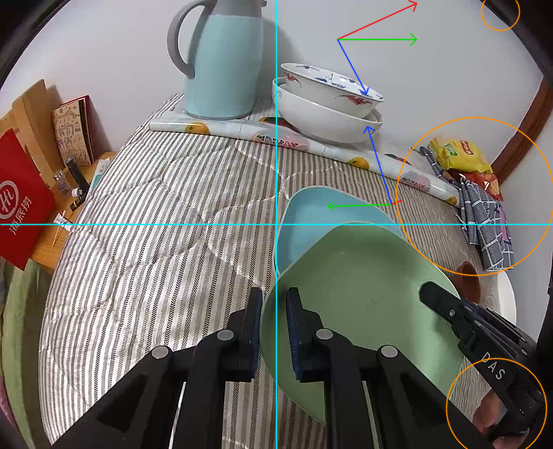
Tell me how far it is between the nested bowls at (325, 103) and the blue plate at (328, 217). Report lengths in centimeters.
16.8 centimeters
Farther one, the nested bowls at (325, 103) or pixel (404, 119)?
pixel (404, 119)
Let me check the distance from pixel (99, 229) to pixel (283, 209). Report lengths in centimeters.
21.4 centimeters
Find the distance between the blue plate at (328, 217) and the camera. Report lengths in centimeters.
22.7 centimeters
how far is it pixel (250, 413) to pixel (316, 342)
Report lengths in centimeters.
12.2 centimeters
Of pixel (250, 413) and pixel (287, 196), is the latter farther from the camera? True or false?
true
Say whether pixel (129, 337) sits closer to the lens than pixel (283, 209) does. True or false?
true
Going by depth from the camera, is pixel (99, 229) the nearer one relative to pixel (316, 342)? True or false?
false
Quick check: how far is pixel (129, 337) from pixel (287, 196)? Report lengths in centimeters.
22.4 centimeters
